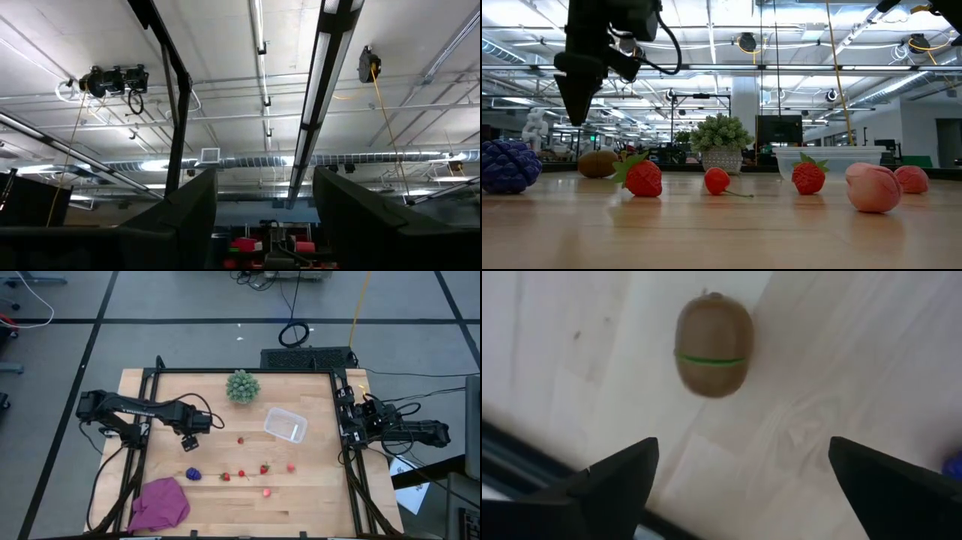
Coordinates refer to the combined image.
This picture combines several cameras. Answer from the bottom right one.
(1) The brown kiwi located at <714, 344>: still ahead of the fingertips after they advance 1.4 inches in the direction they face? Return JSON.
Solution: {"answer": true}
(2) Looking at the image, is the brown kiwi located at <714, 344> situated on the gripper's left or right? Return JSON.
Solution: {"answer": "left"}
